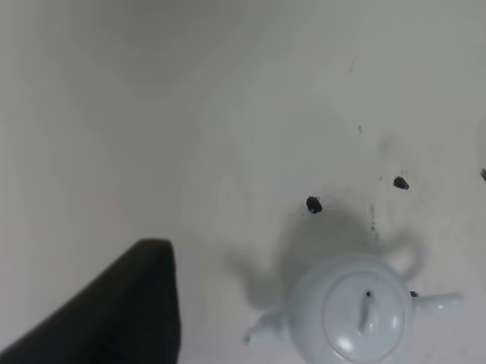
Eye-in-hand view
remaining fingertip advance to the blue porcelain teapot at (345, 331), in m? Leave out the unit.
0.191

